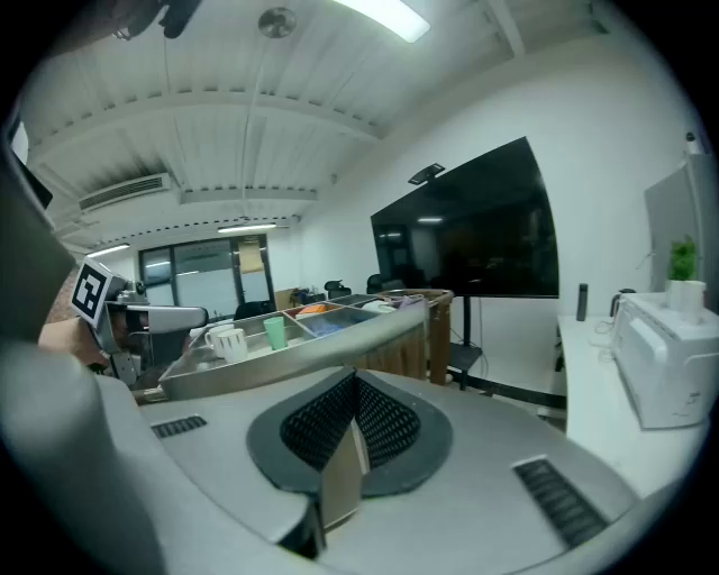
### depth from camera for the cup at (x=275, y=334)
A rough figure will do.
about 0.5 m

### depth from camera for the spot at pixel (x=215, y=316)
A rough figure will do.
about 3.3 m

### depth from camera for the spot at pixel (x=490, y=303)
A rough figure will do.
about 1.1 m

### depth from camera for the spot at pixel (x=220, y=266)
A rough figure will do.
about 3.4 m

